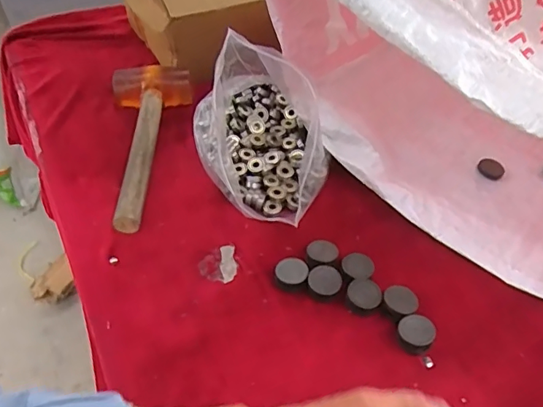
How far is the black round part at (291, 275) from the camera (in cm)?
49.4
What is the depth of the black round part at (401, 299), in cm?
47.5
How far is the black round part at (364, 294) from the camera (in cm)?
48.1
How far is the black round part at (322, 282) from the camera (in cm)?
48.8
